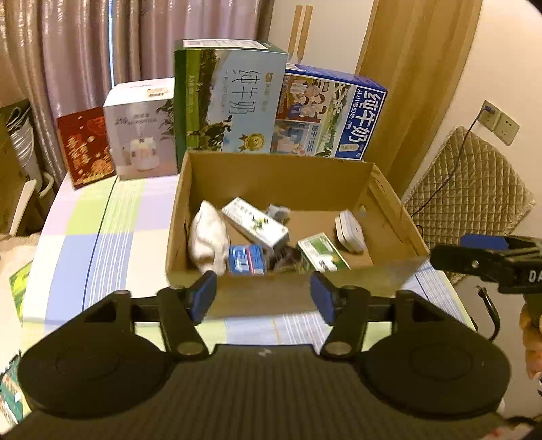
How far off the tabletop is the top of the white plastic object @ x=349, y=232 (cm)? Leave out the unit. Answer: 6
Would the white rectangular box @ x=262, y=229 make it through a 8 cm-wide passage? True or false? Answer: True
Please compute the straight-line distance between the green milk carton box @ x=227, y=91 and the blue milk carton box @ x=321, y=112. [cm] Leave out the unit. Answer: 23
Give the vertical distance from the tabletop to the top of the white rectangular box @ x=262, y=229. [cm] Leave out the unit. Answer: 6
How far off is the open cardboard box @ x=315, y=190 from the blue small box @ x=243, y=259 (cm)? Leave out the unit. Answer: 19
